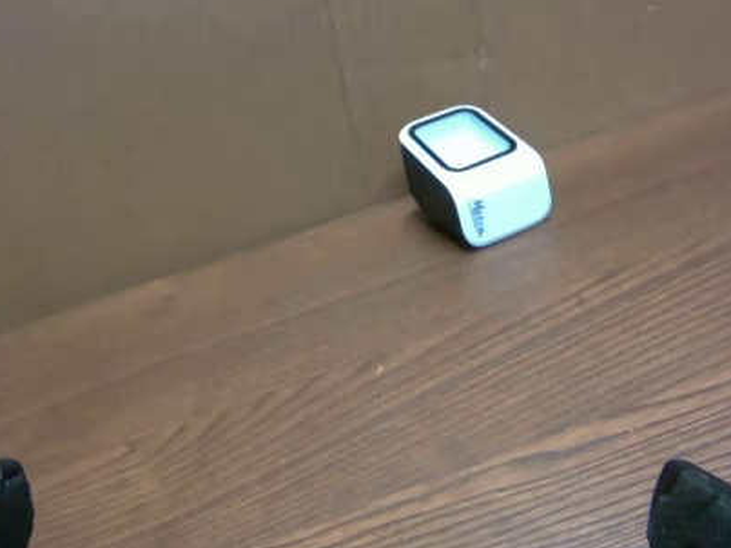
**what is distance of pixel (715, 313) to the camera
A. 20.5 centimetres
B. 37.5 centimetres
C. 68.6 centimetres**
B

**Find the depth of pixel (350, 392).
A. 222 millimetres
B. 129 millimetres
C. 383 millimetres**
C

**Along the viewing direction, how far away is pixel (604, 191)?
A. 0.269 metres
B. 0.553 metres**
B

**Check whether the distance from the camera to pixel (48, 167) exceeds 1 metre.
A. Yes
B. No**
B

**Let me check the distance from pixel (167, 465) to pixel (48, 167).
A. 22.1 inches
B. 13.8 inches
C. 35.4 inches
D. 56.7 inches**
B

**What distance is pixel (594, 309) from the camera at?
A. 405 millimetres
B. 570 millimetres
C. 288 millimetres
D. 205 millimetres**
A

